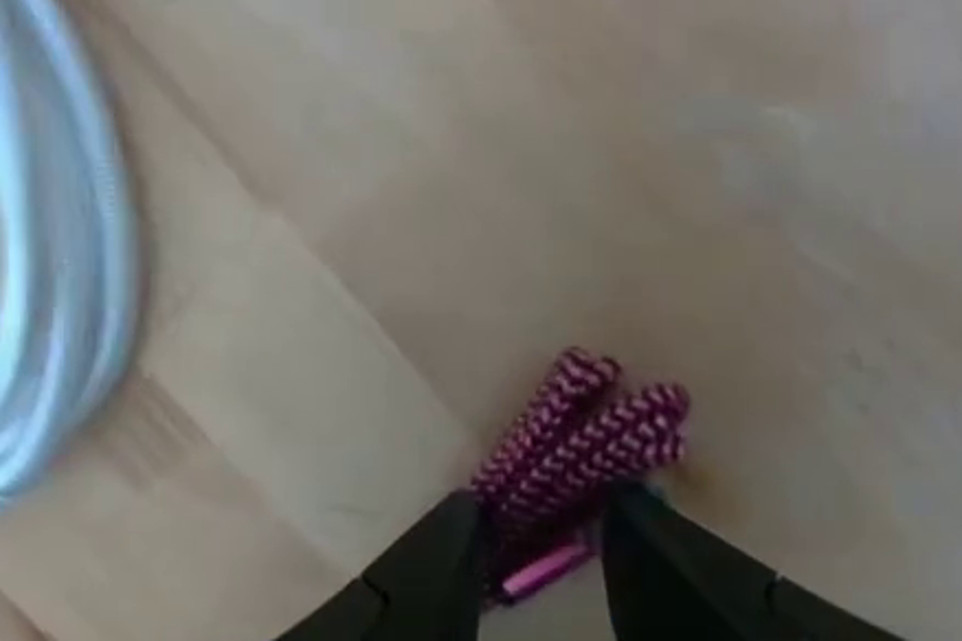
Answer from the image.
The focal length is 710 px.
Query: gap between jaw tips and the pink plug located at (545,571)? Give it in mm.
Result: about 15 millimeters
